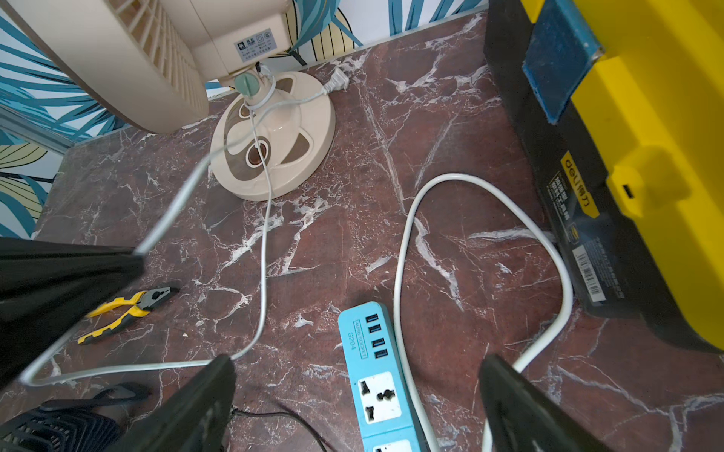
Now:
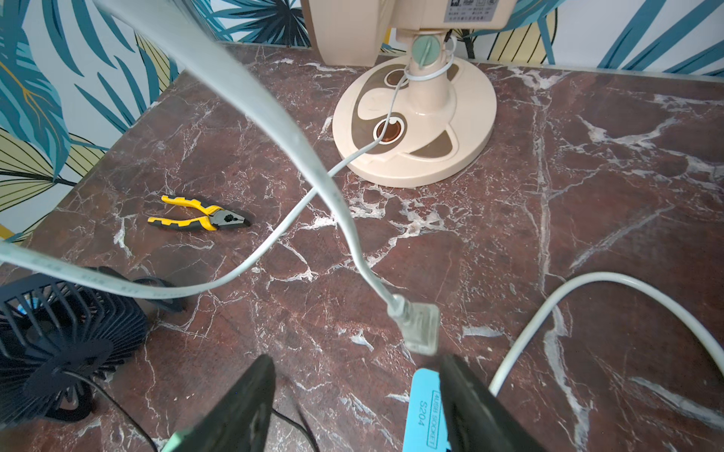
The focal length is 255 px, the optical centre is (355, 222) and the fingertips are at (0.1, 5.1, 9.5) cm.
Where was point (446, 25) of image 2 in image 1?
[246, 63]
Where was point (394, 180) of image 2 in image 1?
[279, 190]
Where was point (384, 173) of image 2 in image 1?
[268, 188]
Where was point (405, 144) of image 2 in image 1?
[274, 158]
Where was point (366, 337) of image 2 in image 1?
[305, 317]
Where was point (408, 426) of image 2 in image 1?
[346, 355]
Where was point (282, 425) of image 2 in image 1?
[270, 422]
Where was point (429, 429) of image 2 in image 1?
[359, 348]
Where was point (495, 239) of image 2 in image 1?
[364, 194]
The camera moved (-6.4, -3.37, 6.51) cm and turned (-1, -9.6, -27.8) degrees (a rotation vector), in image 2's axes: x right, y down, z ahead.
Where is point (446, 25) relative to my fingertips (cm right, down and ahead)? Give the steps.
In image 1: (246, 63)
Lens distortion: small, but non-square pixels can throw off triangulation
Estimated depth ≈ 22.9 cm
Right of the camera ≈ 8.2 cm
Down from the camera ≈ -16.6 cm
Offset = (right, down, depth) - fingertips = (8.2, -16.6, 22.9) - (0.1, 5.1, 9.5) = (8.1, -21.7, 13.4) cm
Between the fingers? no
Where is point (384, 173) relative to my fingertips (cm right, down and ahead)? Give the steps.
In image 1: (268, 188)
Lens distortion: small
Without the rotation = (268, 188) rotated by (1, 9.6, 27.8) degrees = (337, 159)
Parallax in x = 337 - 384 = -47 px
Pixels from centre = 337 - 355 = -18 px
Depth = (focal length * move right - pixels from centre * move ahead) / parallax = (255 * (-6.4) - (-18) * 6.51) / (-47) = (-1632 - (-117.18)) / (-47) = -1514.82 / (-47) = 32.2 cm
Right of the camera ≈ 3.6 cm
Down from the camera ≈ -5.7 cm
Offset = (right, down, depth) - fingertips = (3.6, -5.7, 32.2) - (0.1, 5.1, 9.5) = (3.5, -10.8, 22.7) cm
Between the fingers? no
